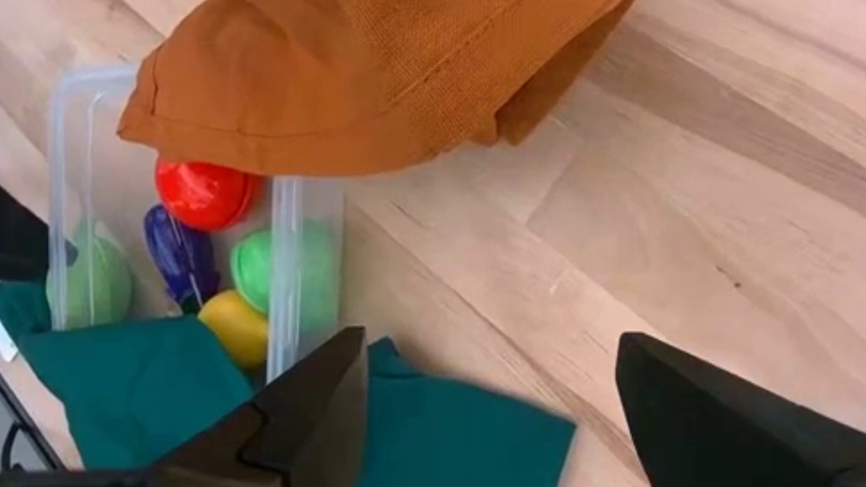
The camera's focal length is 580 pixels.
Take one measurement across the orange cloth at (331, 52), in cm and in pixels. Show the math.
True size ≈ 19.6 cm
Edge pixels: (152, 52), (594, 52)
Size in the image = 594 - 152 = 442 px
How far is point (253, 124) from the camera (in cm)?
22.8
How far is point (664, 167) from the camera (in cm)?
23.8
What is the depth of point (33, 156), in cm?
44.5
